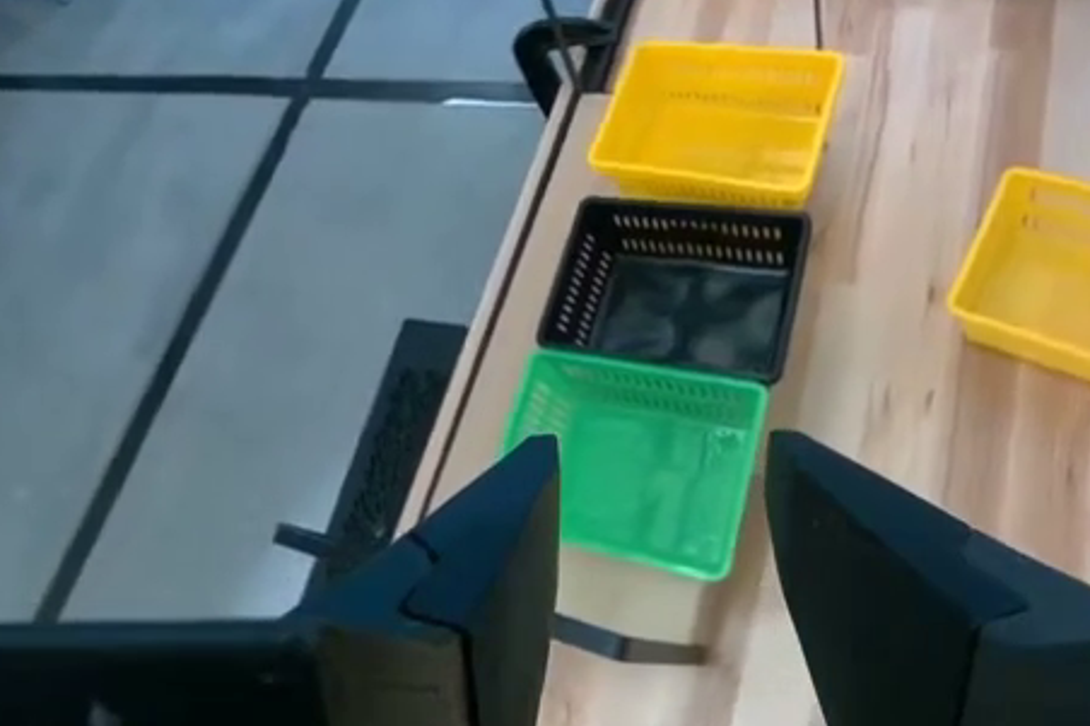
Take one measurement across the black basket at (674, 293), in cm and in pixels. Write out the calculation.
True size ≈ 15.8 cm
Edge pixels: (562, 261), (795, 300)
Size in pixels = √((795 - 562)² + (300 - 261)²) = 236 px
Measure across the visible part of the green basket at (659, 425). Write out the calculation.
True size ≈ 12.5 cm
Edge pixels: (605, 554), (650, 364)
Size in pixels = √((650 - 605)² + (554 - 364)²) = 195 px
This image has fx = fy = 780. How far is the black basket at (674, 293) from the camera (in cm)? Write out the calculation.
Distance from the camera = focal length · true size / size in pixels = 780 · 15.8 / 236 = 52.2 cm
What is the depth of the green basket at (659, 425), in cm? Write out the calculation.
Distance from the camera = focal length · true size / size in pixels = 780 · 12.5 / 195 = 50.0 cm
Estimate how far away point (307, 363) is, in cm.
177.0
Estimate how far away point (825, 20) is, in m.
0.677
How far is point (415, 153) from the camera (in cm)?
195.6
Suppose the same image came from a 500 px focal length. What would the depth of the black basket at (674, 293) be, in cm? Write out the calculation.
Distance from the camera = focal length · true size / size in pixels = 500 · 15.8 / 236 = 33.5 cm
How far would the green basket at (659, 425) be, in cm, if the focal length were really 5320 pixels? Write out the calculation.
Distance from the camera = focal length · true size / size in pixels = 5320 · 12.5 / 195 = 341.0 cm
